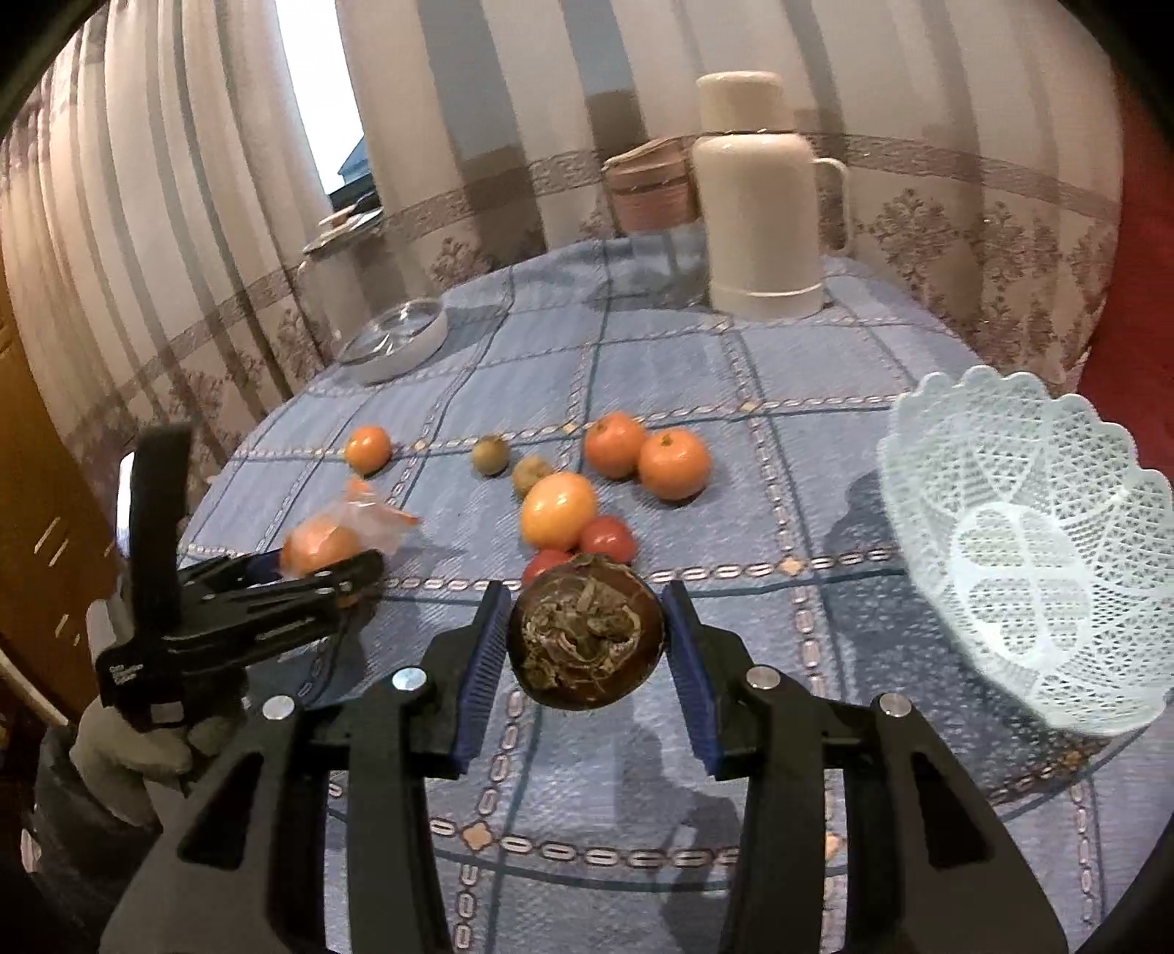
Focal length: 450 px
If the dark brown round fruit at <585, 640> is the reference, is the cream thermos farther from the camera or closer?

farther

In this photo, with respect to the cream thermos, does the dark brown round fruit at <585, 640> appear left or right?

left

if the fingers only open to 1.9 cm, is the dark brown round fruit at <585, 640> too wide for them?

yes

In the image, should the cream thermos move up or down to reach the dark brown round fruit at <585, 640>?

down

